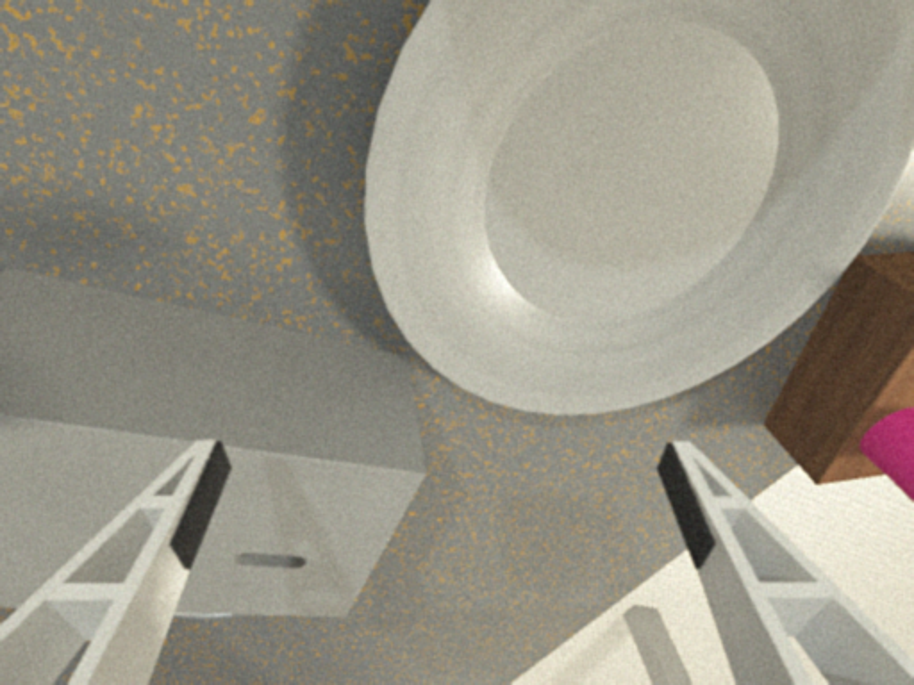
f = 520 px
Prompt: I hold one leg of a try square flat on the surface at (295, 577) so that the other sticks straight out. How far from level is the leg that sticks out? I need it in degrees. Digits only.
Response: 89

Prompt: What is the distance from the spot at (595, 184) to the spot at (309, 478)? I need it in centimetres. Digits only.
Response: 14.1

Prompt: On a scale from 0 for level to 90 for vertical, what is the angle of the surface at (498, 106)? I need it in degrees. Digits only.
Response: 22

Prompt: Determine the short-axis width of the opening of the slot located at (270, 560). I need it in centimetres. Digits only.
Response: 0.8

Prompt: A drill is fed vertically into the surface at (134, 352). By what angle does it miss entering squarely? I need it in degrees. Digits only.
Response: 90

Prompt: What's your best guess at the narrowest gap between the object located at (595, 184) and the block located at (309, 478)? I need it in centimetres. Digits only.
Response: 1.2

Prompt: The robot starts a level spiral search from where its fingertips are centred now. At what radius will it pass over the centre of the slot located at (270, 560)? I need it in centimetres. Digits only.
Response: 9.9

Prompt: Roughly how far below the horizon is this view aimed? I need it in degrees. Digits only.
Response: 51

